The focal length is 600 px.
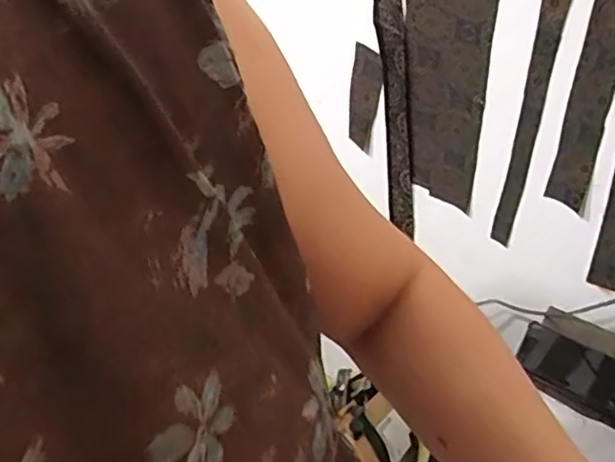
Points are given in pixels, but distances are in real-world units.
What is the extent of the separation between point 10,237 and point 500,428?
0.862 ft

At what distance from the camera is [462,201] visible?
2.774 ft

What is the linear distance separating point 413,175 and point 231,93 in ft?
2.152

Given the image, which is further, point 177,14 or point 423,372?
point 423,372

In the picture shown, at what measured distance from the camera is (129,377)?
0.192m

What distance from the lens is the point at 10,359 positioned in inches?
6.72

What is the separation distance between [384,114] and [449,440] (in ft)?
1.830

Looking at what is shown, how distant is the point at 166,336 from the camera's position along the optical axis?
0.204 m

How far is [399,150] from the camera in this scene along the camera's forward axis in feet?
2.795

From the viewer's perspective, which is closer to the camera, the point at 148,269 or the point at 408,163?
the point at 148,269

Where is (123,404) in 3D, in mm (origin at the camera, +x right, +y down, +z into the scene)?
(-55, 52, 192)

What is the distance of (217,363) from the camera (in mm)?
221

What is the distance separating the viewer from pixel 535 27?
24.51 inches

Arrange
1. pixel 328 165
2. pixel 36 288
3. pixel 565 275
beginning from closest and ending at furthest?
pixel 36 288 → pixel 328 165 → pixel 565 275

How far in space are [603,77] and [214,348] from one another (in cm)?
55.6

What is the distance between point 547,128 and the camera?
67.8 centimetres

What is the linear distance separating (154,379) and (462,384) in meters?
0.200

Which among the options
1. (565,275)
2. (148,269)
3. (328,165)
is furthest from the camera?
(565,275)

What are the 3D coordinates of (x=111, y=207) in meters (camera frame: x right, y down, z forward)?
(-0.062, -0.008, 0.194)

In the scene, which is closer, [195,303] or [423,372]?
[195,303]

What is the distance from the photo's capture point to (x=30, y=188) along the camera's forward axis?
0.561ft

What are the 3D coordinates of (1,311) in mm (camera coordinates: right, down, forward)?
(-81, 21, 168)

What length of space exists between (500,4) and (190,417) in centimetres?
58.1
